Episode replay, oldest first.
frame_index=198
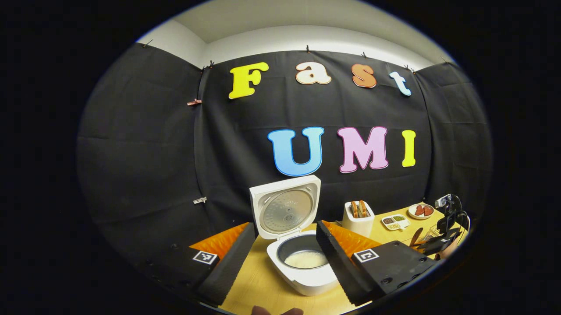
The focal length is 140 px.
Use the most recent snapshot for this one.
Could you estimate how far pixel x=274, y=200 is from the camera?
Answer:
The camera is 40.1 cm from pixel x=274, y=200.
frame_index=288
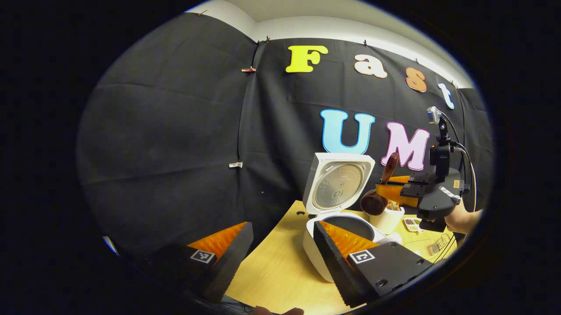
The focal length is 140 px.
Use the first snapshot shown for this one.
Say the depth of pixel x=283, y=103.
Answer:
Maybe 79.0 cm.
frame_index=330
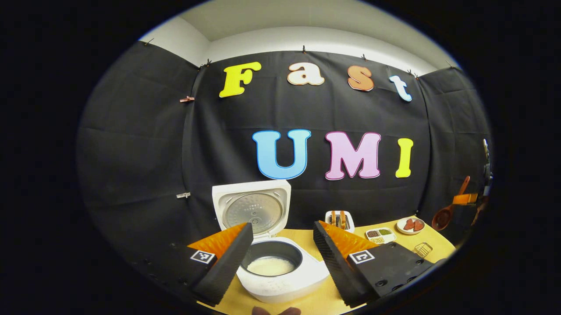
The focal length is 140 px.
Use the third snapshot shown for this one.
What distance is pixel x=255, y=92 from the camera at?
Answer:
Its depth is about 77.2 cm.
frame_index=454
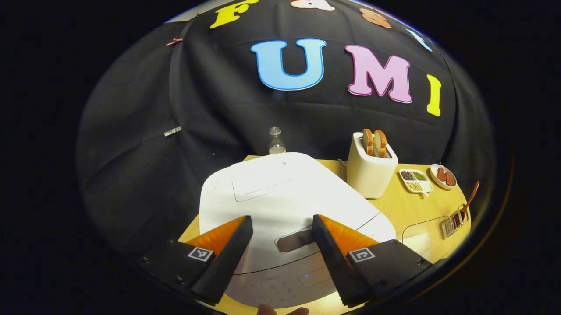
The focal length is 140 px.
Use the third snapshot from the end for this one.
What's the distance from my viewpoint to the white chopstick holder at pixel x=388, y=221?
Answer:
I'd say 43.0 cm.
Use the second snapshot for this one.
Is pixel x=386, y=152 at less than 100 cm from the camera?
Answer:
yes
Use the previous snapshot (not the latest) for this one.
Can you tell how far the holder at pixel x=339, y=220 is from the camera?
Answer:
The holder at pixel x=339, y=220 sits about 49.7 cm away.
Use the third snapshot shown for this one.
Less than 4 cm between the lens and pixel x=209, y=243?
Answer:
no
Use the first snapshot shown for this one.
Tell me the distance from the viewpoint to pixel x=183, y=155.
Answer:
Estimated at 71.0 cm.
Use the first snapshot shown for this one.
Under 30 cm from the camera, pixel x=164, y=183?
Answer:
no
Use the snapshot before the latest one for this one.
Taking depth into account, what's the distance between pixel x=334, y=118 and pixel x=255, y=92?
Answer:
Roughly 50.9 cm.
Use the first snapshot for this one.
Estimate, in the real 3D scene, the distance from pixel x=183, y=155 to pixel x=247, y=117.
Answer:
Around 48.3 cm.
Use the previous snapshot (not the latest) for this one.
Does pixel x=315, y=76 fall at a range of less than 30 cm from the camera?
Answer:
no
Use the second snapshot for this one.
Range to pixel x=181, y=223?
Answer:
Around 52.2 cm.
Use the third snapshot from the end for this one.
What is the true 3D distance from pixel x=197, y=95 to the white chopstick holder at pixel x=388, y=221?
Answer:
Straight line: 111.9 cm.
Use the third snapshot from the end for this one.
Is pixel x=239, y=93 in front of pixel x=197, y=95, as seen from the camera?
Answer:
no
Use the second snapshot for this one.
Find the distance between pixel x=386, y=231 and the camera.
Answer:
The camera is 43.2 cm from pixel x=386, y=231.
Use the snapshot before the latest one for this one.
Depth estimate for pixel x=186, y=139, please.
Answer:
Depth: 79.0 cm.
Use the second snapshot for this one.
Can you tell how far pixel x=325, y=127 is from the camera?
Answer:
Roughly 76.6 cm.
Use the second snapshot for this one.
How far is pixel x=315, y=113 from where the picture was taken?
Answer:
Maybe 77.0 cm.
